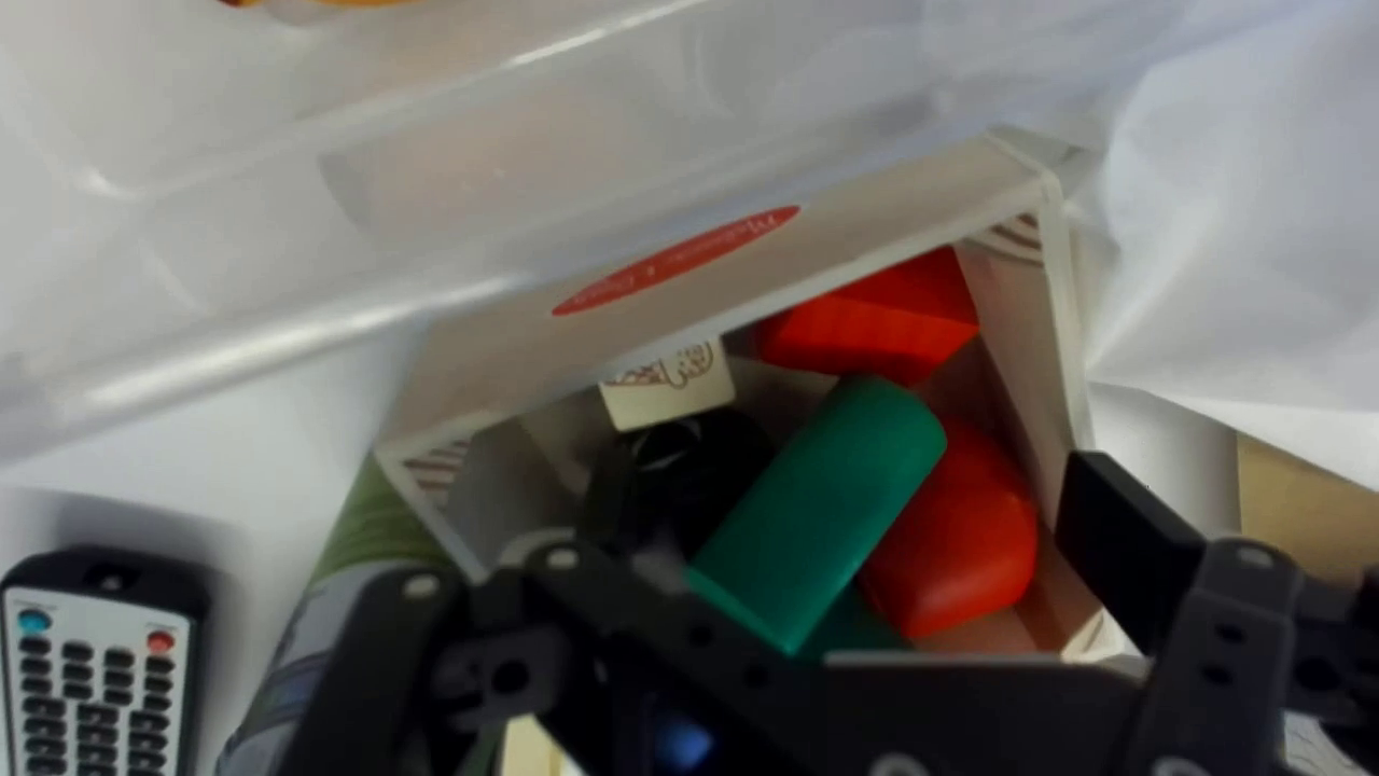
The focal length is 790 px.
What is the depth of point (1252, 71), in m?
0.148
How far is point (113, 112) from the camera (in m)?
0.166
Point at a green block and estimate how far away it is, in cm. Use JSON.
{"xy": [819, 512], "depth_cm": 16.2}
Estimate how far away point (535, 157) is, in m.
0.175
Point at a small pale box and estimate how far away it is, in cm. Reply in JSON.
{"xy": [1022, 313], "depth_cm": 15.5}
